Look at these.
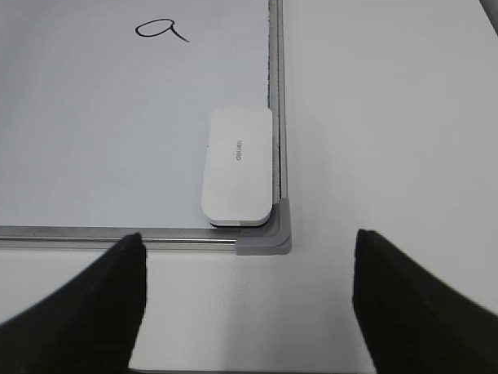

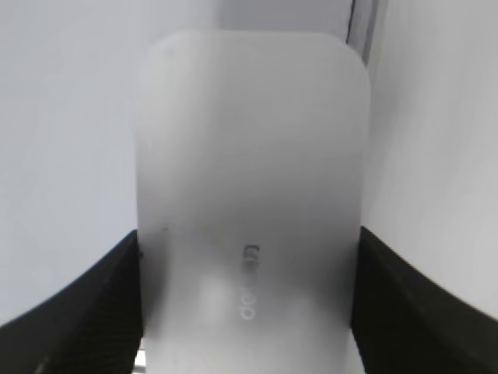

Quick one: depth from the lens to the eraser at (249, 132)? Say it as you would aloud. ten centimetres
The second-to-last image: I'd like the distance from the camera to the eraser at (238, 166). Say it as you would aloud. thirty-five centimetres
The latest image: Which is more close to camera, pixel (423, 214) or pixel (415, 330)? pixel (415, 330)
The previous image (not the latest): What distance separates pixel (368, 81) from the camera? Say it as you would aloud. forty-five centimetres
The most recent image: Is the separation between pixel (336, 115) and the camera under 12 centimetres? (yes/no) yes
